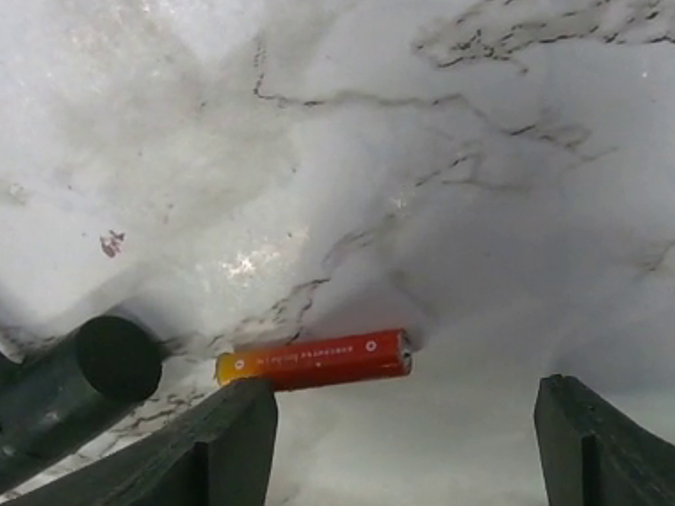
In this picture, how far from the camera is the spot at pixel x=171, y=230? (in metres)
0.154 metres
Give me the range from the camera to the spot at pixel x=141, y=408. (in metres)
0.181 metres
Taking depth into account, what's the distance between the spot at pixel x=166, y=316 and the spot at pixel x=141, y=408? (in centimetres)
3.1 centimetres
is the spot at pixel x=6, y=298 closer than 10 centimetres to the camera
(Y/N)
N
